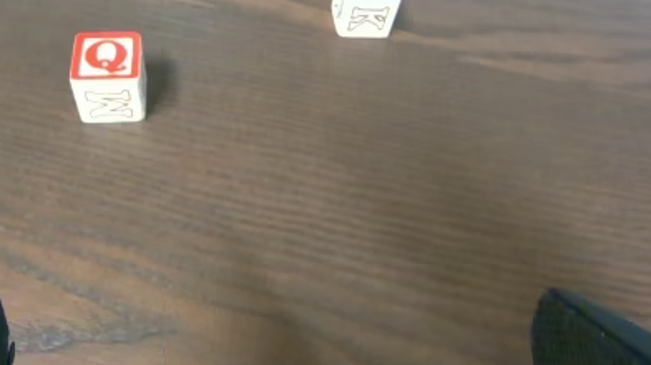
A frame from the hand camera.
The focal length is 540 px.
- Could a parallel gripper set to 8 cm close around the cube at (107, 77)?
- Yes.
